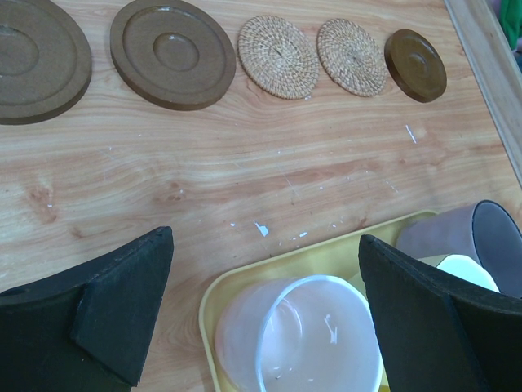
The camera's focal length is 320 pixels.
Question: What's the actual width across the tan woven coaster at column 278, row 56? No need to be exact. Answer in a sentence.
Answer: It's about 4 in across.

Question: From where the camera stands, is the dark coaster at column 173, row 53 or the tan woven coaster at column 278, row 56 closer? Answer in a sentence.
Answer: I'd say the dark coaster.

